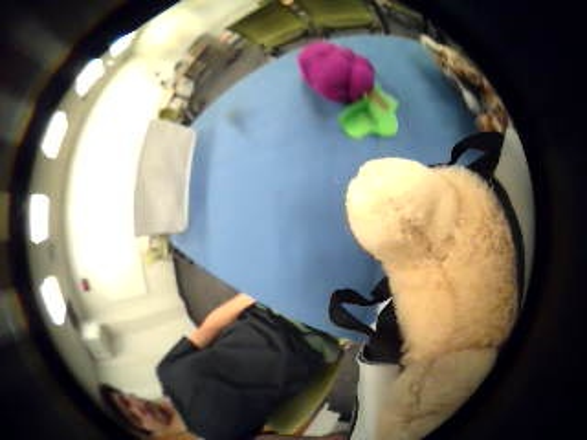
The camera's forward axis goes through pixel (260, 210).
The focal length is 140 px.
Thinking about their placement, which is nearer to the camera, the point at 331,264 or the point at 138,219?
the point at 331,264

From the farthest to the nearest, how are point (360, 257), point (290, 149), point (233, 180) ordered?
point (233, 180) → point (290, 149) → point (360, 257)

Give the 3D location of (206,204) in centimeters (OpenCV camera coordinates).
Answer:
(-12.0, -1.4, 30.2)

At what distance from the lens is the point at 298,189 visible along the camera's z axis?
15.9 cm

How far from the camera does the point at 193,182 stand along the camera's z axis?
1.179ft

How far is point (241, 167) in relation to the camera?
0.229 meters

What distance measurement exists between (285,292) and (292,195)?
0.401 ft

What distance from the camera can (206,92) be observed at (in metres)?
2.150

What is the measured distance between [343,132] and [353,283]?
15.3 cm

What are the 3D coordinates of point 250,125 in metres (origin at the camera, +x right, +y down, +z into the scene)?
(-0.018, -0.147, 0.222)

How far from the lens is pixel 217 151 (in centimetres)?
28.7

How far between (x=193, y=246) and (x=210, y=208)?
136 millimetres

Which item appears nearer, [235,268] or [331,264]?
[331,264]

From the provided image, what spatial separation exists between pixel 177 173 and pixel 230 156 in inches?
8.07

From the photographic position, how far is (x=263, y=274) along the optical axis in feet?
0.618

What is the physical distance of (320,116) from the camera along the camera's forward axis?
0.141 metres

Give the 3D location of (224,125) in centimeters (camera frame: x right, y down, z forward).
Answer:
(-8.0, -18.8, 27.8)

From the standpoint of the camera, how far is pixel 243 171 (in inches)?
8.89

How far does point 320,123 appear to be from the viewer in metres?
0.142

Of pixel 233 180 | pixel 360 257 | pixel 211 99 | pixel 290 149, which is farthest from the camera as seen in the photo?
pixel 211 99

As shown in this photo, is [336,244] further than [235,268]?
No

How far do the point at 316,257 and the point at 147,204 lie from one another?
1.289ft

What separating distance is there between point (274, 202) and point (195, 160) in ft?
0.987
